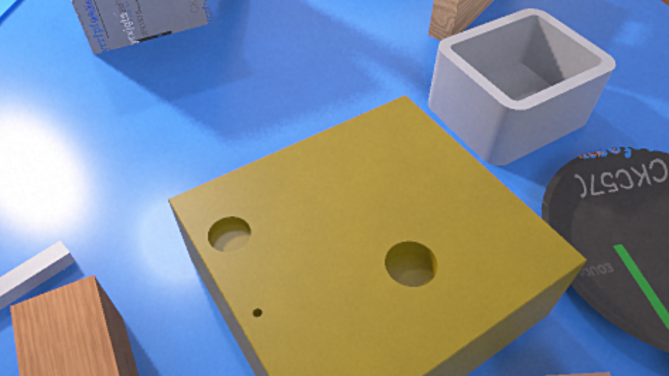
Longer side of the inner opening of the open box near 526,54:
3.4 inches
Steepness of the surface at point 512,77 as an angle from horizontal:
0°
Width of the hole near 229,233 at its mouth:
0.8 inches
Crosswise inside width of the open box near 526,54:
2.7 inches
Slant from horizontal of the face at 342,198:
0°
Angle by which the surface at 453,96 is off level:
90°
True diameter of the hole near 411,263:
1.0 inches
